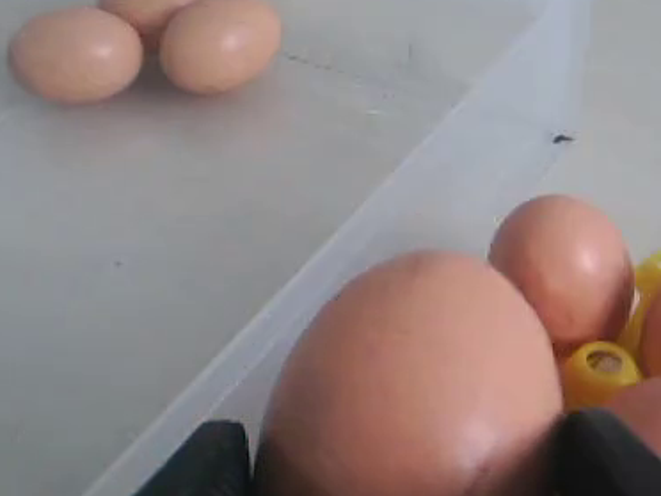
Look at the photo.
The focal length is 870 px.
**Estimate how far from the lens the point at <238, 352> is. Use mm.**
219 mm

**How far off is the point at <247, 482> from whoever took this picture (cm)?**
11.5 cm

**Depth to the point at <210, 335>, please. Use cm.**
31.2 cm

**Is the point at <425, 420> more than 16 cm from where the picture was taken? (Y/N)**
N

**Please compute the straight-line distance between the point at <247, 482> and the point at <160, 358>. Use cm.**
19.8 cm

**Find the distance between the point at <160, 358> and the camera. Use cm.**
30.7 cm

